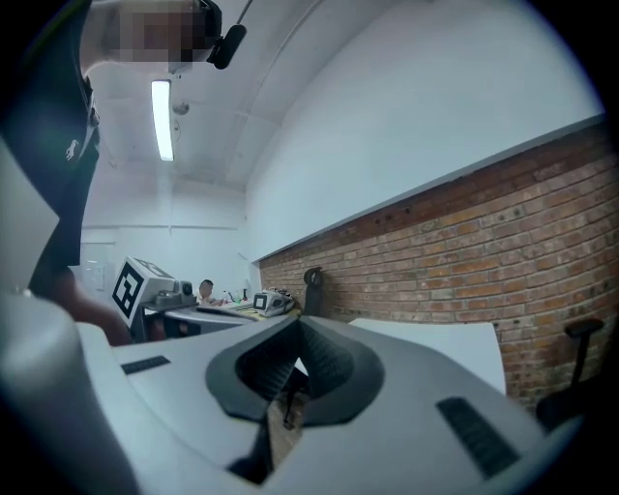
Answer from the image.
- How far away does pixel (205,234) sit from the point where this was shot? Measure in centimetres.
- 211.1 cm or so.
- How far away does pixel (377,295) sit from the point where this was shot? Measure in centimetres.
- 83.0 cm or so.
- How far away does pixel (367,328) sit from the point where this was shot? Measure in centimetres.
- 74.4 cm or so.
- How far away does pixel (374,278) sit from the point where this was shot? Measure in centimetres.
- 85.3 cm or so.
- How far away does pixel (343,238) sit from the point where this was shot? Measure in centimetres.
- 105.1 cm or so.
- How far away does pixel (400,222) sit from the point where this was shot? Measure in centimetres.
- 72.1 cm or so.
